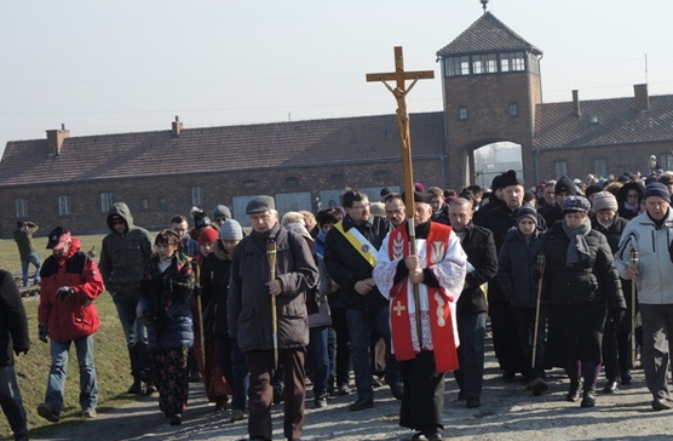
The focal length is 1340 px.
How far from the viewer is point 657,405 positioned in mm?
10838

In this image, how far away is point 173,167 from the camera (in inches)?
2953

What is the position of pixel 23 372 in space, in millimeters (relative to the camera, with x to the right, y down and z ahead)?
(-3553, 1726, 15334)

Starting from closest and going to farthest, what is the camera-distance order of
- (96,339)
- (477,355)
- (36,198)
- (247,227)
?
(477,355) < (96,339) < (247,227) < (36,198)

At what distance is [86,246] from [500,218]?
117 feet

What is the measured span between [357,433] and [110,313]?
35.4 ft

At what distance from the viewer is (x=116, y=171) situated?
75.7 m

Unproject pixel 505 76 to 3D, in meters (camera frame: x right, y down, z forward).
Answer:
(8.93, -7.59, 70.64)

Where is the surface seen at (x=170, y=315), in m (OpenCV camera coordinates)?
(-1.53, 0.87, 12.36)

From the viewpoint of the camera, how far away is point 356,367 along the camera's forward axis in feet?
39.5

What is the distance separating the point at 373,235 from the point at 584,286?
2017mm

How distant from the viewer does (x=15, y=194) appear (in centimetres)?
7634

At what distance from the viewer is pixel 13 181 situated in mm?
76536

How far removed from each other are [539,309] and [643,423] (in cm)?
205

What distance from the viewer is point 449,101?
7048cm

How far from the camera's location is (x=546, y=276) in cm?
1169

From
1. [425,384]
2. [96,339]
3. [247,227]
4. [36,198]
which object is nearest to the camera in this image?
[425,384]

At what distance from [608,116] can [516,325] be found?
63799mm

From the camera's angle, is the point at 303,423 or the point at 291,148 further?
the point at 291,148

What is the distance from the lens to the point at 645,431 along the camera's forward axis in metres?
9.97

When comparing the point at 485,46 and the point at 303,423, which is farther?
the point at 485,46

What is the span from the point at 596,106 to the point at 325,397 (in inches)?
2575
